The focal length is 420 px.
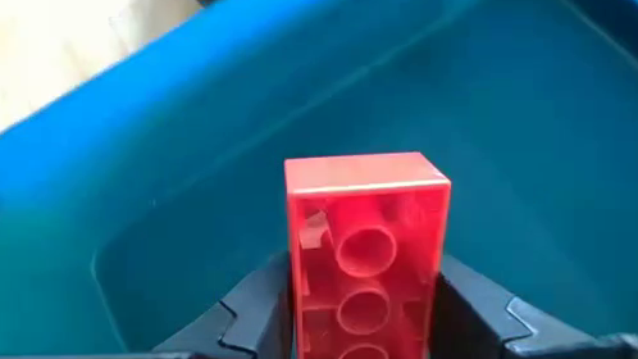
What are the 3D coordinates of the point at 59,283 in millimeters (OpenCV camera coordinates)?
(-93, 38, 146)

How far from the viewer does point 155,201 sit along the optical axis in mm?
182

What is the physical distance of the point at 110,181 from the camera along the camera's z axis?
0.534 feet

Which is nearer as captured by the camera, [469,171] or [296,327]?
[296,327]

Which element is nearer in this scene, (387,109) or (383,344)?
(383,344)

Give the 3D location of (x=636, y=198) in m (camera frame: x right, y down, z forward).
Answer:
(0.121, 0.007, 0.158)

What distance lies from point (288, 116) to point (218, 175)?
41 millimetres

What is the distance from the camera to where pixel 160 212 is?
0.592 ft

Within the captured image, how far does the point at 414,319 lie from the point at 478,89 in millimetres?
125

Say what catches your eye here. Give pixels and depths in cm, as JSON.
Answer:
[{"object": "red brick", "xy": [365, 277], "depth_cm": 8.7}, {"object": "blue bin", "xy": [53, 245], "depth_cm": 15.5}]

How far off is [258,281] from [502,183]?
0.394 ft

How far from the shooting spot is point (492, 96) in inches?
7.05

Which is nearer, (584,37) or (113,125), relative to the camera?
(113,125)

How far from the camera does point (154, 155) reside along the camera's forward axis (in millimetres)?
166

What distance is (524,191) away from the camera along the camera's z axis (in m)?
0.16

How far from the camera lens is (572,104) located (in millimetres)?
173

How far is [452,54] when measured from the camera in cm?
18.9

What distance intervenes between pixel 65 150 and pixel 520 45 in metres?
0.19
